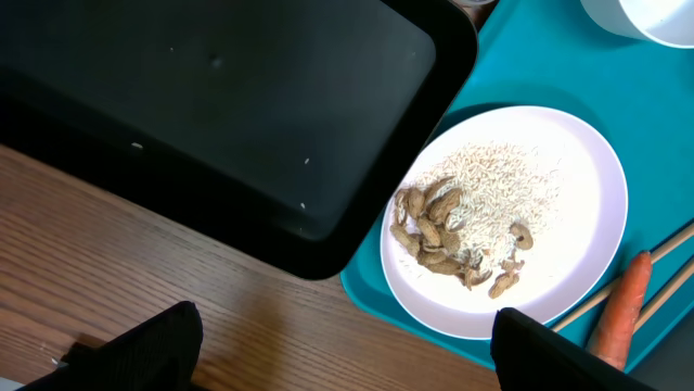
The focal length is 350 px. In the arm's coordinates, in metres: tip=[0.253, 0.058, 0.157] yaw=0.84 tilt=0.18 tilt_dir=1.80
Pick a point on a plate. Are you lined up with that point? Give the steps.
Plate: pixel (587, 173)
Where the gripper would land: (323, 174)
Offset right in the picture ≈ 0.197 m
Offset up in the picture ≈ 0.001 m
Picture right, in the arm's axes = (cos(yaw), sin(yaw)) = (cos(0.84), sin(0.84)) = (0.667, 0.745)
Picture up, in the arm's axes = (-sin(yaw), cos(yaw)) = (-0.745, 0.667)
Move = offset right × picture right + offset up × picture up = 0.197 × (0.667, 0.745) + 0.001 × (-0.745, 0.667) = (0.131, 0.147) m
New position = tip + move = (0.253, 0.058) + (0.131, 0.147) = (0.384, 0.205) m
Distance to move = √(0.131² + 0.147²) = 0.197 m
Lined up (within 0.02 m)? 0.197 ≥ 0.02, so no
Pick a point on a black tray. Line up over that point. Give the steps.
Black tray: pixel (217, 109)
Where the gripper would land: (323, 174)
Offset right in the picture ≈ -0.069 m
Offset up in the picture ≈ 0.046 m
Picture right, in the arm's axes = (cos(yaw), sin(yaw)) = (cos(0.84), sin(0.84)) = (0.667, 0.745)
Picture up, in the arm's axes = (-sin(yaw), cos(yaw)) = (-0.745, 0.667)
Move = offset right × picture right + offset up × picture up = -0.069 × (0.667, 0.745) + 0.046 × (-0.745, 0.667) = (-0.080, -0.021) m
New position = tip + move = (0.253, 0.058) + (-0.080, -0.021) = (0.173, 0.037) m
Distance to move = √((-0.080)² + (-0.021)²) = 0.083 m
Lined up before the move (within 0.02 m)? 0.083 ≥ 0.02, so no
